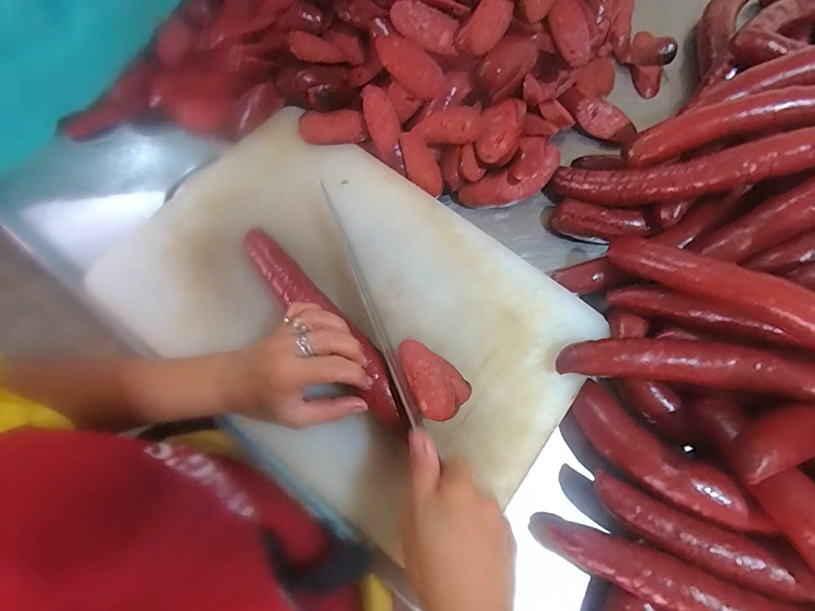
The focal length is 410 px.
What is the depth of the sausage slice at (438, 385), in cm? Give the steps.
Edge pixels: (398, 346), (457, 413)
True span ≈ 8.0 cm
Apparent span = √((457 - 398)² + (413 - 346)²) = 89 px
Distance = focal length × true span / apparent span = 410 × 8.0 / 89 = 36.9 cm
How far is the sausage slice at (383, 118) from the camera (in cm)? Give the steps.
Edge pixels: (370, 84), (392, 151)
True span ≈ 7.7 cm
Apparent span = √((392 - 370)² + (151 - 84)²) = 71 px
Distance = focal length × true span / apparent span = 410 × 7.7 / 71 = 44.5 cm
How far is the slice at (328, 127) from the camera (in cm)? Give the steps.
Edge pixels: (298, 129), (365, 126)
True span ≈ 7.5 cm
Apparent span = √((365 - 298)² + (129 - 126)²) = 67 px
Distance = focal length × true span / apparent span = 410 × 7.5 / 67 = 45.9 cm
